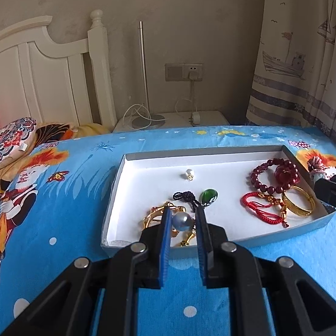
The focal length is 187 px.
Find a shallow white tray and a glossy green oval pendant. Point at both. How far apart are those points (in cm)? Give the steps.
Shallow white tray: pixel (154, 164), depth ~ 31.1 cm
Glossy green oval pendant: pixel (209, 196), depth ~ 25.4 cm
Offset in the image plane ~ 9.5 cm
Depth offset = 31.1 - 25.4 = 5.7 cm
Straight-line distance = sqrt(offset in the image plane**2 + depth offset**2) = sqrt(9.5**2 + 5.7**2) = 11.1 cm
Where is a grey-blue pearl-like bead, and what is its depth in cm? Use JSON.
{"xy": [182, 222], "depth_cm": 11.5}
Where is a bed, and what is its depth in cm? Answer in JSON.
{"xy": [87, 161], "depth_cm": 32.7}
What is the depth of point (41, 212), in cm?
23.0
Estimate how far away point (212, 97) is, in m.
0.899
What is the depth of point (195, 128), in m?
0.428
